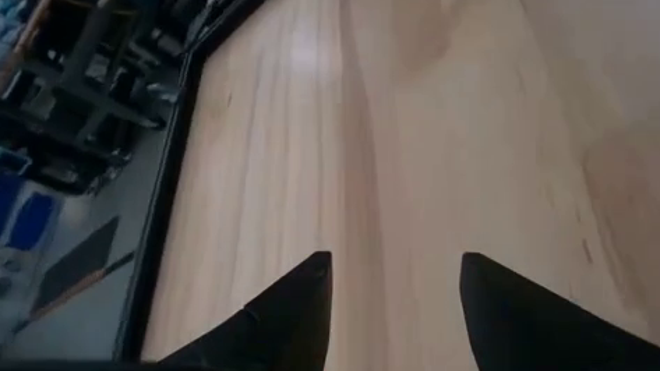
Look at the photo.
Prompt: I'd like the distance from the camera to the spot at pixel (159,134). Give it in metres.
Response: About 3.413 m.

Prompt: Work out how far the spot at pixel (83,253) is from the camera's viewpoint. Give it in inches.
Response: About 140.2 in.

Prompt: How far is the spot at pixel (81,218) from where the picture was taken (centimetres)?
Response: The spot at pixel (81,218) sits about 399.5 cm away.

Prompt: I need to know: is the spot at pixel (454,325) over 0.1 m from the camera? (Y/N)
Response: Y

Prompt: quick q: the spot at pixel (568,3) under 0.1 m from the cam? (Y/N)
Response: N

